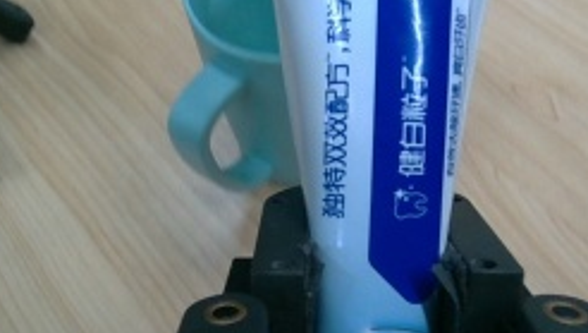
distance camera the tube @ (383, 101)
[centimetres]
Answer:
Depth: 7.6 cm.
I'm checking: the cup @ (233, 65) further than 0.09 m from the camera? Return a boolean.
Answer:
True
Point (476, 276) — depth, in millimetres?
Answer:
Around 73 mm.
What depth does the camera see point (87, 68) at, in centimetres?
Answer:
Close to 31.8 cm.
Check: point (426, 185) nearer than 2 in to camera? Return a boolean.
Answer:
False
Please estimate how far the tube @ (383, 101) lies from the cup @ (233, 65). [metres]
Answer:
Best guess: 0.116 m.
